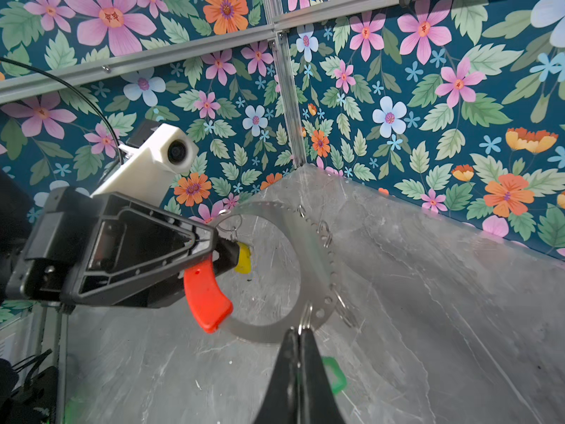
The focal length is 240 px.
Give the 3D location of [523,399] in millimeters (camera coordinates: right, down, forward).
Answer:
(283, 207, 266)

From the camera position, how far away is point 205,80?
63.1 centimetres

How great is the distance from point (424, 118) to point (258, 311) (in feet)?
1.60

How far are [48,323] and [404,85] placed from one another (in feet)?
2.85

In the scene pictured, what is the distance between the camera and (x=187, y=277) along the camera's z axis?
0.527 ft

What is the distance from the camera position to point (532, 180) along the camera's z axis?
37.4 centimetres

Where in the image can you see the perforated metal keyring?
(315, 264)

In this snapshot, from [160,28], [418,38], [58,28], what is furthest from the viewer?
[160,28]

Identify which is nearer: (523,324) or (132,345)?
(523,324)

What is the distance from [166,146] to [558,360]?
0.51 m

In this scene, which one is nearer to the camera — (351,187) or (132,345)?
(132,345)

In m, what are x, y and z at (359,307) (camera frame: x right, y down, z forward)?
(0.131, 0.151, 0.398)

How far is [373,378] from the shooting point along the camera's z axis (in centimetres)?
32.0

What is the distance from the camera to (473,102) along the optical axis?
393 millimetres

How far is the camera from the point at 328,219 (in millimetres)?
586

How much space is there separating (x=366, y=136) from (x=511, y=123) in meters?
0.30

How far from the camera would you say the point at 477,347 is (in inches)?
12.36

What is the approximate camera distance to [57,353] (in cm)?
47.3
